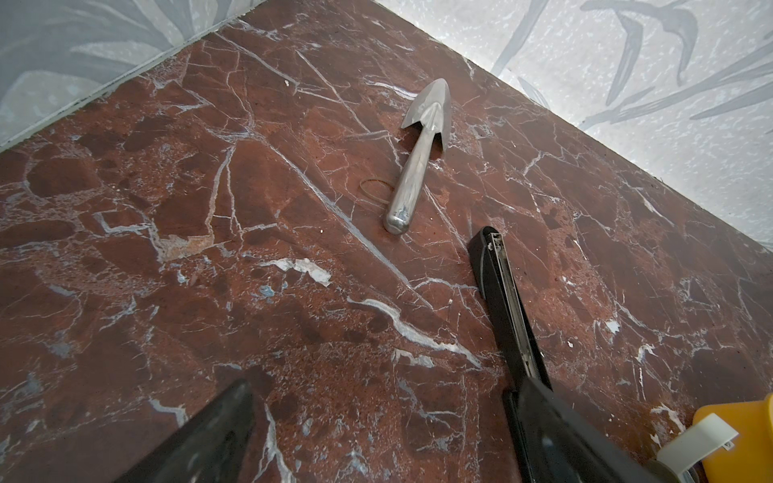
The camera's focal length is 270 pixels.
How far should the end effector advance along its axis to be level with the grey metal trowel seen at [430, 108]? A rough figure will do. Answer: roughly 0.31 m
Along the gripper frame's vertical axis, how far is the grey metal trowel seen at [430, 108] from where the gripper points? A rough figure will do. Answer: up 0.07 m
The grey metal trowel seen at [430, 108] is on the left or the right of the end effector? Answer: right
